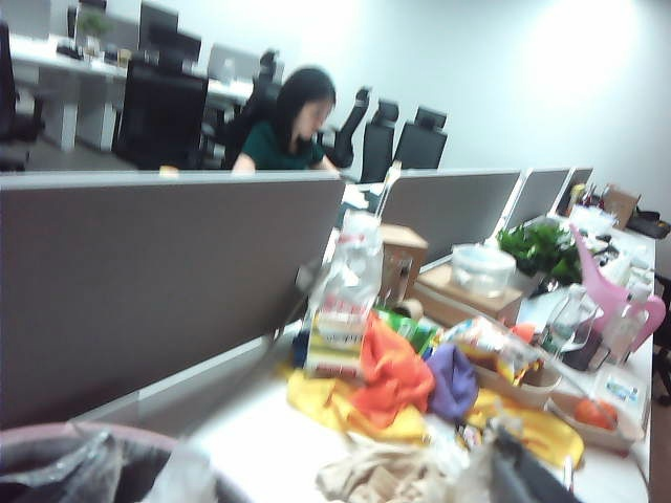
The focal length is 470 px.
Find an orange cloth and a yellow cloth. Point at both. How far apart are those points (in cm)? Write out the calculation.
Orange cloth: pixel (399, 379), depth ~ 83.1 cm
Yellow cloth: pixel (322, 398), depth ~ 79.5 cm
Offset across the image ~ 13.5 cm
Depth offset = 83.1 - 79.5 = 3.6 cm
Total distance = sqrt(offset across the image**2 + depth offset**2) = sqrt(13.5**2 + 3.6**2) = 14.0 cm
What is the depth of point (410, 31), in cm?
450.6
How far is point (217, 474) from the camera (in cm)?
31.5
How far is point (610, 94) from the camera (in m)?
3.683
